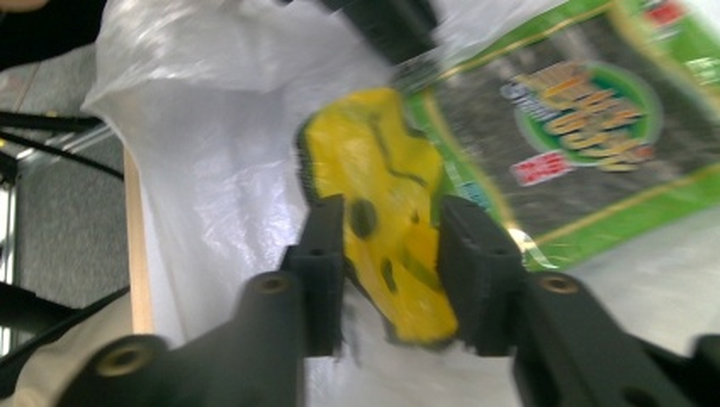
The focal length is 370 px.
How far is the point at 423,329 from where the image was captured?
10.9 centimetres

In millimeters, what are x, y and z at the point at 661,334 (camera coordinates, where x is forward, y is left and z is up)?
(131, -108, -47)

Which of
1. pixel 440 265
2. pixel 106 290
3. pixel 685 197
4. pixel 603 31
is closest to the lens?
pixel 440 265

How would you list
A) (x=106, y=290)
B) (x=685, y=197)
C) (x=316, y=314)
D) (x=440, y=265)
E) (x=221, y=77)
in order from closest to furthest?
(x=316, y=314)
(x=440, y=265)
(x=685, y=197)
(x=221, y=77)
(x=106, y=290)

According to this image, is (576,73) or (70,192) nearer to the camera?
(576,73)

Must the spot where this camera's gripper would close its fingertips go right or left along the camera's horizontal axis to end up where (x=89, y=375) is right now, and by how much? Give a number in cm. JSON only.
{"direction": "left", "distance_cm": 4.8}

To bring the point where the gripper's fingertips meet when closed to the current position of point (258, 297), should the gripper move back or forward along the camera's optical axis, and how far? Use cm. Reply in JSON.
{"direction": "back", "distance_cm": 4.6}

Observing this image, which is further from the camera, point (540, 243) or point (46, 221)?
point (46, 221)

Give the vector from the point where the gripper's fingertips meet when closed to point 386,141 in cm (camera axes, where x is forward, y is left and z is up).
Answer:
(1.6, -0.1, 2.8)

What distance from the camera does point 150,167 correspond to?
208 mm

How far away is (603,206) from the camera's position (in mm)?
130

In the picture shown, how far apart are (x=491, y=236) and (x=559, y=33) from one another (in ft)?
0.428

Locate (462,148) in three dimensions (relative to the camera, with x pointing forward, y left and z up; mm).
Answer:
(149, -42, 22)

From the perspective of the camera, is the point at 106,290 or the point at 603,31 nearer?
the point at 603,31

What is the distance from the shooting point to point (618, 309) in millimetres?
135

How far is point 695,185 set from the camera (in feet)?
0.414

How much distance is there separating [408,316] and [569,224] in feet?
0.222

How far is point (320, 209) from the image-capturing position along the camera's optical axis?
0.094 meters

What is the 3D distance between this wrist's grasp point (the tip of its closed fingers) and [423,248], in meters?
0.014

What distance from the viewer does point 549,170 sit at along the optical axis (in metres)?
0.140

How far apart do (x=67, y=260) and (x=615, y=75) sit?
1.190m

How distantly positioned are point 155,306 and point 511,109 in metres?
0.187

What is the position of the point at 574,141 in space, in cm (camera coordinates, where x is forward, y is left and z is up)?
(14.4, -8.4, 2.4)

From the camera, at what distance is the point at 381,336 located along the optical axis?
144 mm

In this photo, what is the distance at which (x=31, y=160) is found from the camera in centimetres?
111.3

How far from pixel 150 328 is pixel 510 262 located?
173 millimetres

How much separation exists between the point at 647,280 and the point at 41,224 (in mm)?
1315
